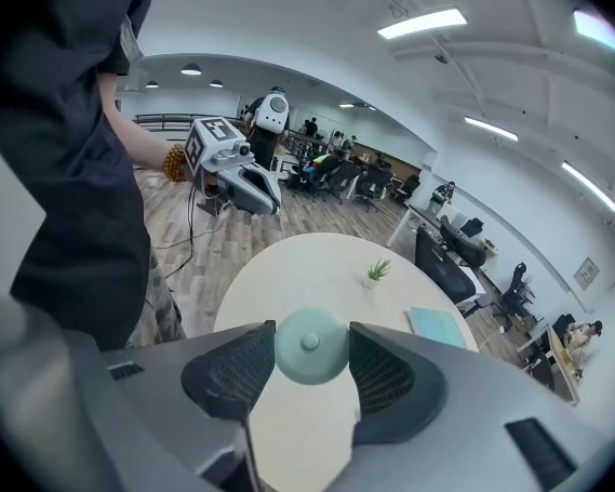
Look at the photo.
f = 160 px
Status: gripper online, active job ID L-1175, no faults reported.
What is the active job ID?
The active job ID is L-1175.
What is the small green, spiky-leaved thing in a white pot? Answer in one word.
Plant
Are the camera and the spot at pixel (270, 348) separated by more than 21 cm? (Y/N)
N
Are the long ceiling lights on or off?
The long ceiling lights are on.
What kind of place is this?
An open-plan office
